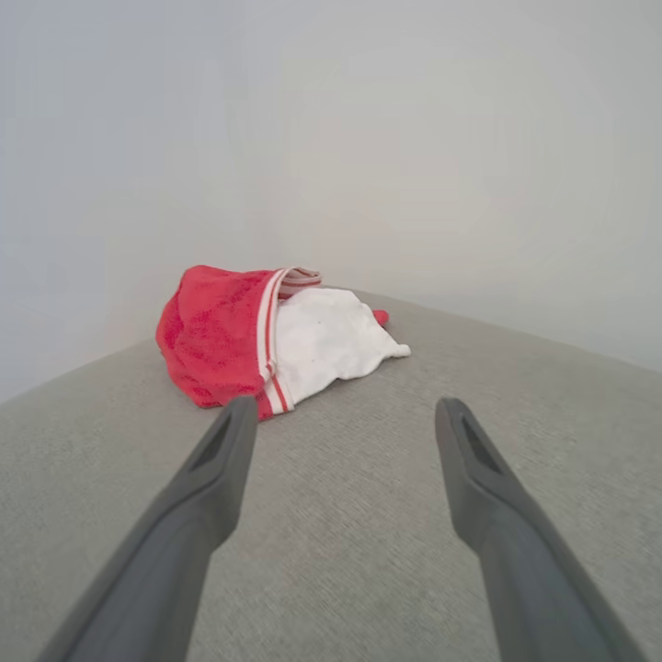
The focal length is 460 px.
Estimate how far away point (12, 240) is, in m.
0.729
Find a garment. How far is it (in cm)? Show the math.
Position in the image: (224, 336)
Opposite edges: (157, 340), (405, 345)
Apparent size = √((405 − 157)² + (345 − 340)²) = 248 px
Actual size ≈ 21.5 cm
Distance from the camera = focal length × actual size / apparent size = 460 × 21.5 / 248 = 39.9 cm
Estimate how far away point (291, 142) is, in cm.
78.4
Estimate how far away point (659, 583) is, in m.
0.185
